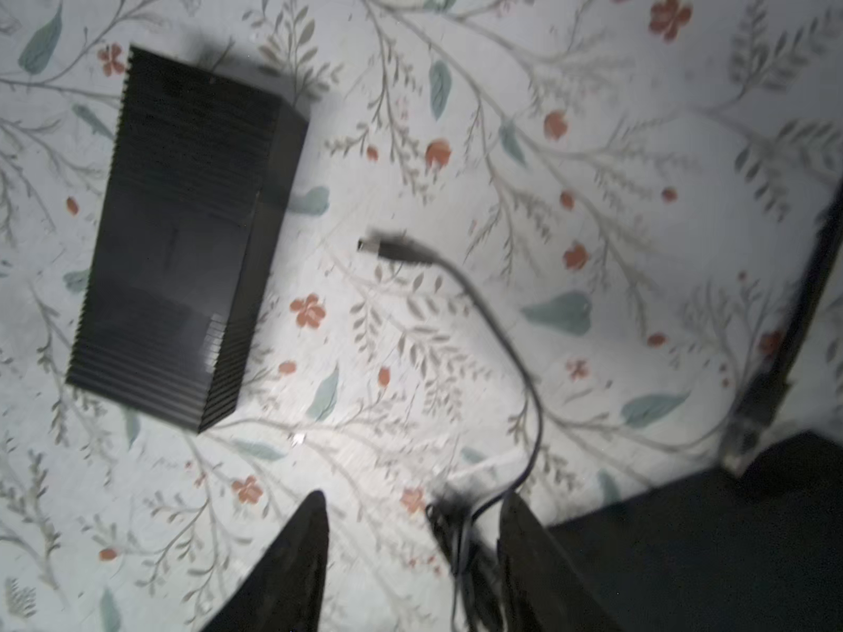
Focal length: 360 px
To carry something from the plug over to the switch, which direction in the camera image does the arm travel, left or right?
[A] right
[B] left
B
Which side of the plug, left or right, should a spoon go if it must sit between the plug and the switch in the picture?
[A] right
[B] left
B
